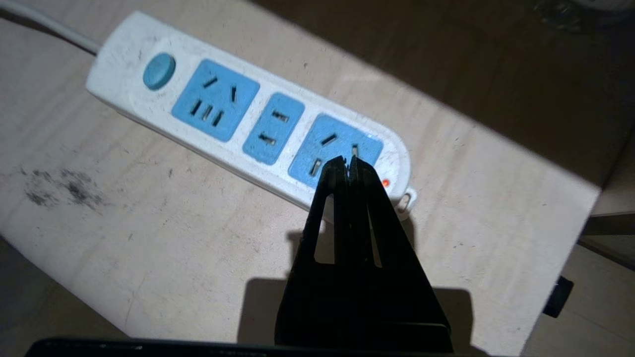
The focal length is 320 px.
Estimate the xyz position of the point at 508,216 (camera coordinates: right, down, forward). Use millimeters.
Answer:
(95, 18, 159)

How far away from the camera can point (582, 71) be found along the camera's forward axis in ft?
0.565

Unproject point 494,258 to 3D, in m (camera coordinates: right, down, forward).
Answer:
(0.086, 0.039, 0.155)

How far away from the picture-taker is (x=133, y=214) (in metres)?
0.179

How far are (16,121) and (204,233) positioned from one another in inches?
5.90

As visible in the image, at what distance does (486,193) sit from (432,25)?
102mm

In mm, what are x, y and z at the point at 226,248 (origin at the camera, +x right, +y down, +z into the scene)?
(-49, 36, 169)

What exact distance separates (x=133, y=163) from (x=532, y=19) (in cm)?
24.5

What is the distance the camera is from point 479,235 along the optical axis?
0.519ft

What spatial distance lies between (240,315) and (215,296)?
0.017 m

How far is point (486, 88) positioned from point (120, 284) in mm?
227

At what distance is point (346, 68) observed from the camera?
0.187 metres

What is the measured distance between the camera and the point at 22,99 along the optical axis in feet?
0.670

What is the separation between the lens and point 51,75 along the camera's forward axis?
0.675ft

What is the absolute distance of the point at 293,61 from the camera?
7.57 inches

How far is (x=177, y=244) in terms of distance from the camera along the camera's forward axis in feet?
0.566

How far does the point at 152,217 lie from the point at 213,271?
0.154ft

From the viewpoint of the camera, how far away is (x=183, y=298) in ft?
0.546
